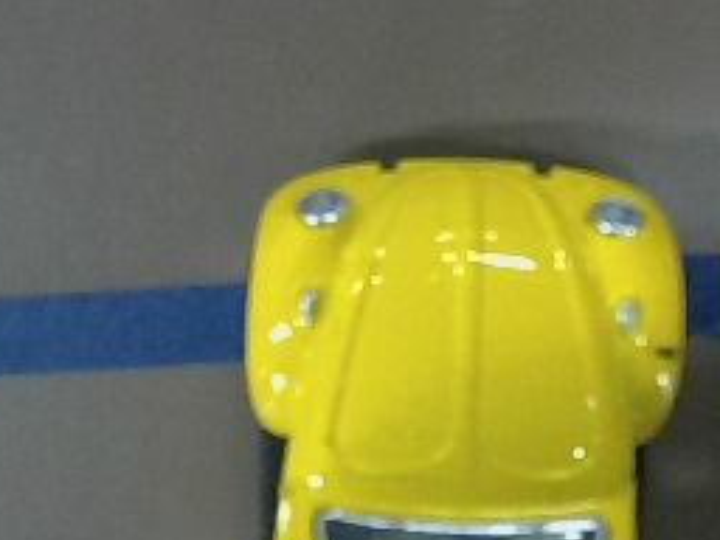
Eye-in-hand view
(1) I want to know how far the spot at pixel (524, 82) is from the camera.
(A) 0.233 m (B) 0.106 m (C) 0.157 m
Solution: (C) 0.157 m
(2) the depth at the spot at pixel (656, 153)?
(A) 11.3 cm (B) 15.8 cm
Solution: (B) 15.8 cm
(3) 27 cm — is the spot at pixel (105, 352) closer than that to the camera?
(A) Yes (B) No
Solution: (A) Yes
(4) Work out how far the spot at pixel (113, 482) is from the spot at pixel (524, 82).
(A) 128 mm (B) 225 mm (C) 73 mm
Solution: (C) 73 mm
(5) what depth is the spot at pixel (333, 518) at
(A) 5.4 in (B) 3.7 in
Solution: (A) 5.4 in
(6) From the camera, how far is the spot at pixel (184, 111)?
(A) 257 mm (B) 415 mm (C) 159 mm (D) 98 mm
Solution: (C) 159 mm
